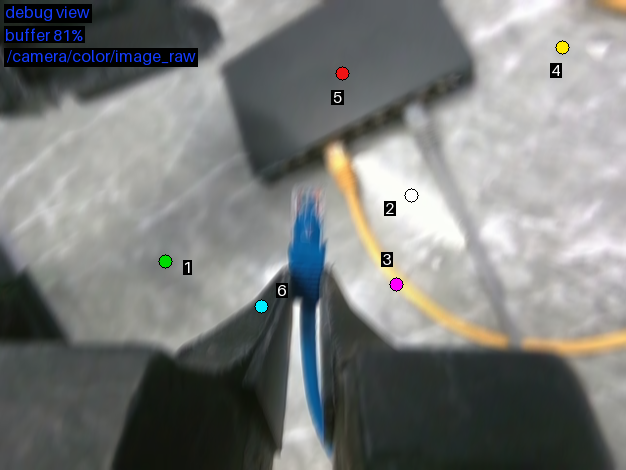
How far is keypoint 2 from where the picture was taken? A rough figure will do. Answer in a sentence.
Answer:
In this image, the depth of keypoint 2 is roughly 25 centimetres.
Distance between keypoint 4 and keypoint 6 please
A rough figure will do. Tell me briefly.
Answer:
Keypoint 4 and keypoint 6 sit about 25 centimetres from each other.
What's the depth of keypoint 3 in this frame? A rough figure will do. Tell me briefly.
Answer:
Keypoint 3 lies at roughly 24 centimetres from the camera.
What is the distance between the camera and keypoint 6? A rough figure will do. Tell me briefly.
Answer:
The photo places keypoint 6 at a depth of 11 centimetres.
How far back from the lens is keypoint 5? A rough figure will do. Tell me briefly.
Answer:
By my estimate, keypoint 5 is 26 centimetres from the camera.
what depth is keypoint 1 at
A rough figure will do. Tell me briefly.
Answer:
From the lens, keypoint 1 is about 31 centimetres away.
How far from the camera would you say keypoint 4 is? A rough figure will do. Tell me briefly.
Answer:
The z-distance from the camera to keypoint 4 is 23 centimetres.
